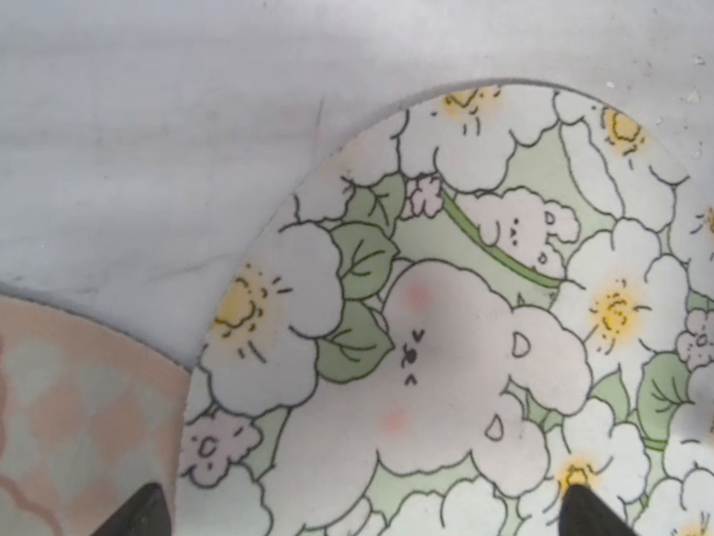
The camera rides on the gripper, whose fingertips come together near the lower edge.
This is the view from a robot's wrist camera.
Find: distance between gripper tips and the white-flower bunny coaster @ x=438, y=339. I need it in m.
0.041 m
